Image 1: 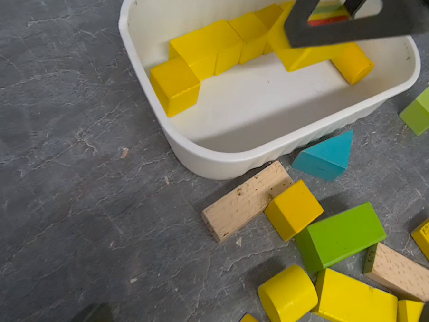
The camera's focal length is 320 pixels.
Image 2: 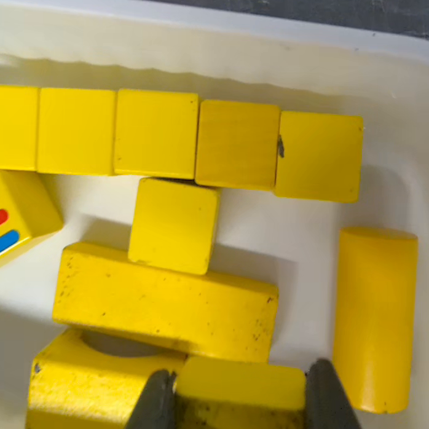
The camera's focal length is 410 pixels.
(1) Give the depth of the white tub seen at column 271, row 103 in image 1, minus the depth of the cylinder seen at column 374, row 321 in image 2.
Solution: 148 mm
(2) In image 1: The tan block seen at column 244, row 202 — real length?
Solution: 76 mm
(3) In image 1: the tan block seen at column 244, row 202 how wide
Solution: 25 mm
